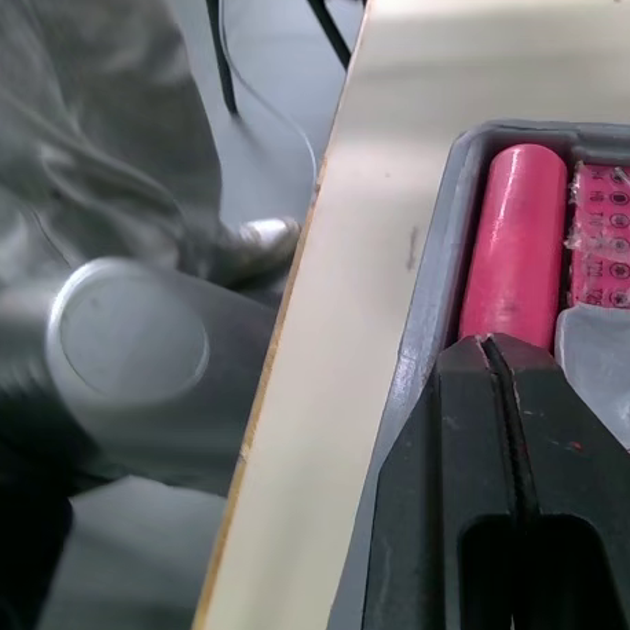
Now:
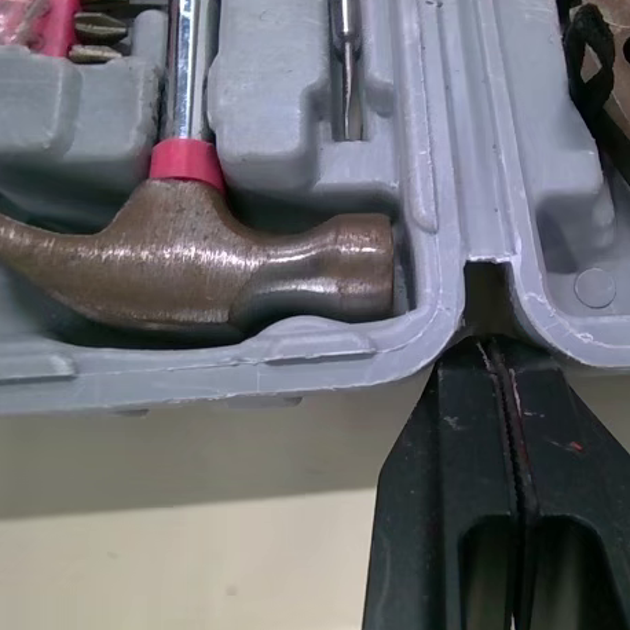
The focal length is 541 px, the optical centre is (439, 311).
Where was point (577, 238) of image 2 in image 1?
out of view
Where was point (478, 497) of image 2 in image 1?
on the gripper
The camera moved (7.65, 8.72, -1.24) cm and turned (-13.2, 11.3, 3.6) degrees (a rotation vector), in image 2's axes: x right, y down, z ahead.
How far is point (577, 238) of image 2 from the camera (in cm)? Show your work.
Same point in image 1: out of view, so can't triangulate
Depth by eye ≈ 9.9 cm
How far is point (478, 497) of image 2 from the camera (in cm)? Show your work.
Same point in image 1: it moves with the camera, so can't triangulate
Depth by eye ≈ 5.8 cm
